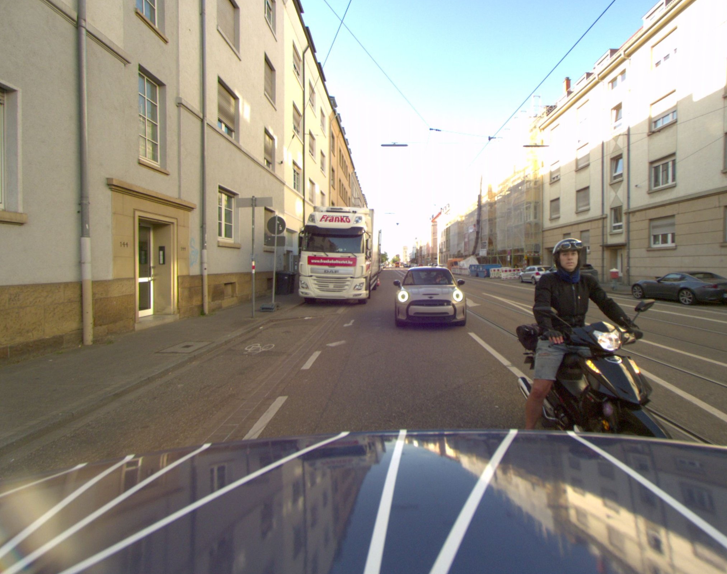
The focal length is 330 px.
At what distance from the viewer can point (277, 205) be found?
1569 cm

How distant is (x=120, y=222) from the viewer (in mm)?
6992

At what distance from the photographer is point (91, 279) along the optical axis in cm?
648

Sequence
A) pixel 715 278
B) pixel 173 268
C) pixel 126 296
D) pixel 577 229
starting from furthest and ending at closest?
pixel 577 229 > pixel 715 278 > pixel 173 268 > pixel 126 296

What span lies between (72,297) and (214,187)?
5.29 m

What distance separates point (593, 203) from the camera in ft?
69.7

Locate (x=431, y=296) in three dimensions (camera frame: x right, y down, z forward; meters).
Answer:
(1.64, 0.22, 7.45)

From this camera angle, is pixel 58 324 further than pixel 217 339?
No

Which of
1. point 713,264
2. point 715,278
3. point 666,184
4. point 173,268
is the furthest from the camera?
point 666,184

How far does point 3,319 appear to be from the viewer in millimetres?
5113

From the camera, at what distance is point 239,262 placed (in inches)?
477

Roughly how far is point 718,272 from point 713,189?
3.78 metres

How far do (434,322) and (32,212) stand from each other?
271 inches

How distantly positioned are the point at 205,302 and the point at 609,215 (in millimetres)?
23571

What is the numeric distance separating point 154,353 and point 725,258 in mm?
20465

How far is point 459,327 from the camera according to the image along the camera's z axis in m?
7.11

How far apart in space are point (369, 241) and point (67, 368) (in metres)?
8.49

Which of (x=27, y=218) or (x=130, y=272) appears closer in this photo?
(x=27, y=218)

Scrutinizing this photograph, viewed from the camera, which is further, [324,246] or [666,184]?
[666,184]

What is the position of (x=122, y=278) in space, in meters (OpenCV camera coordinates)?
(-4.65, -0.20, 7.09)

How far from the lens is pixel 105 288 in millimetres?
6724

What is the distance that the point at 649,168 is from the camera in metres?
16.1

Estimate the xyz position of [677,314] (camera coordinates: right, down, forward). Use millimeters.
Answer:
(10286, 907, 9509)
